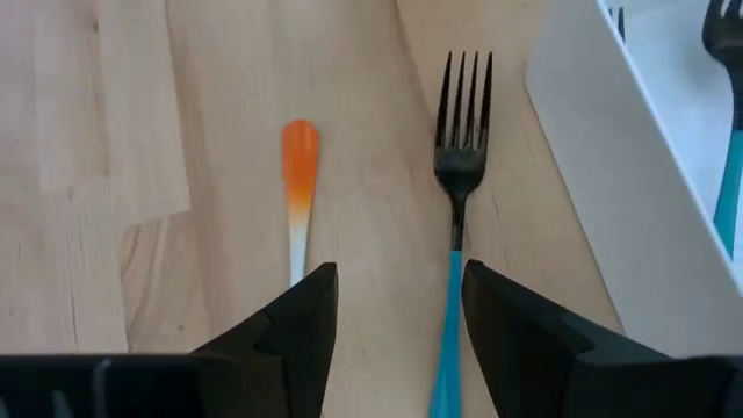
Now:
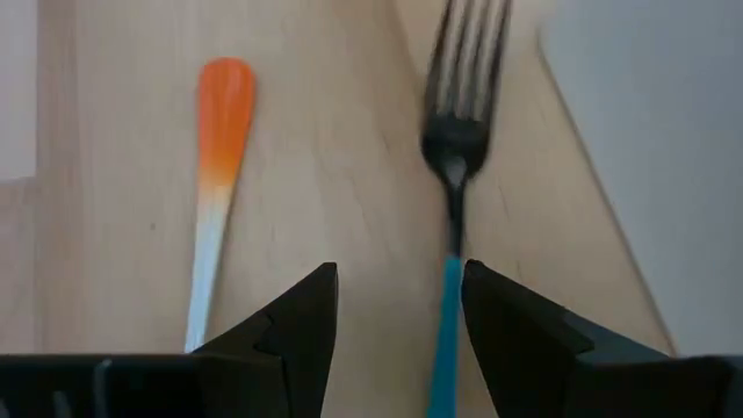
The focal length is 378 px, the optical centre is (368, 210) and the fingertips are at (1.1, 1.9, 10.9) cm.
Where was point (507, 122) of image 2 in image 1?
[499, 147]
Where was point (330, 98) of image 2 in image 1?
[370, 141]
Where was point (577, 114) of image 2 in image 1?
[554, 137]
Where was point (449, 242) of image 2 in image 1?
[454, 241]
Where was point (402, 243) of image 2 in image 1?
[421, 244]
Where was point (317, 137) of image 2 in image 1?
[363, 171]
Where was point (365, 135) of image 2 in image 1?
[395, 167]
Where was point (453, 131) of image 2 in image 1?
[457, 159]
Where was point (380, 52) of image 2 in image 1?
[403, 103]
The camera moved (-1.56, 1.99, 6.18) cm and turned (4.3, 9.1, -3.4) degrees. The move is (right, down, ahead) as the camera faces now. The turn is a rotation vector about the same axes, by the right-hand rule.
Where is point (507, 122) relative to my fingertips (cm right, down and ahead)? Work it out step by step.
In image 1: (499, 147)
Lens distortion: small
Corrected for the turn = (499, 147) rotated by (-4.3, -9.1, 3.4) degrees = (436, 184)
Parallax in x = 436 − 507 = -71 px
Pixels from centre = 436 − 368 = 68 px
Depth = (focal length × move right − pixels from centre × move ahead) / parallax = (378 × (-1.56) − 68 × 6.18) / (-71) = (-589.68 − 420.24) / (-71) = -1009.92 / (-71) = 14.2 cm
Right of the camera = (x − centre x) × depth / focal length = (507 − 368) × 14.2 / 378 = 5.2 cm
Down from the camera = (y − centre y) × depth / focal length = (122 − 210) × 14.2 / 378 = -3.3 cm
Offset = (right, down, depth) − fingertips = (5.2, -3.3, 14.2) − (1.1, 1.9, 10.9) = (4.1, -5.2, 3.3) cm
Between the fingers? no
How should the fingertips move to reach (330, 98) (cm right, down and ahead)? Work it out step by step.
In image 1: (370, 141)
Lens distortion: small
Corrected for the turn = (370, 141) rotated by (-4.3, -9.1, 3.4) degrees = (313, 168)
Parallax in y = 168 − 98 = 70 px
Pixels from centre = 168 − 210 = -42 px
Depth = (focal length × move down − pixels from centre × move ahead) / parallax = (378 × 1.99 − (-42) × 6.18) / 70 = (752.22 − (-259.56)) / 70 = 1011.78 / 70 = 14.5 cm
Right of the camera = (x − centre x) × depth / focal length = (330 − 368) × 14.5 / 378 = -1.5 cm
Down from the camera = (y − centre y) × depth / focal length = (98 − 210) × 14.5 / 378 = -4.3 cm
Offset = (right, down, depth) − fingertips = (-1.5, -4.3, 14.5) − (1.1, 1.9, 10.9) = (-2.6, -6.2, 3.6) cm
Between the fingers? no
